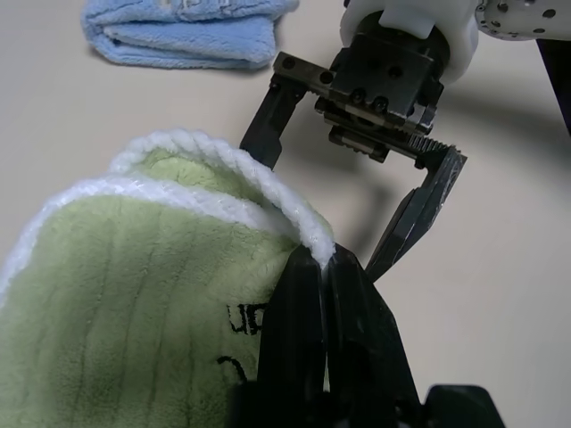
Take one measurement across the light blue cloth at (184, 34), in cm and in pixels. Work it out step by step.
Real size ≈ 14.7 cm
Endpoints: (85, 34), (274, 34)
Size in pixels = 274 − 85 = 189 px
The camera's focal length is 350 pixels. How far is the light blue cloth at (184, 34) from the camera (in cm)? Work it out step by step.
Distance from the camera = focal length × real size / size in pixels = 350 × 14.7 / 189 = 27.2 cm
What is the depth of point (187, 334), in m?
0.123
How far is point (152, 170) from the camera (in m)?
0.123
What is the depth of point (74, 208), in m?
0.113
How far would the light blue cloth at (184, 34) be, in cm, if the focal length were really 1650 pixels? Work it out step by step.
Distance from the camera = focal length × real size / size in pixels = 1650 × 14.7 / 189 = 128.3 cm
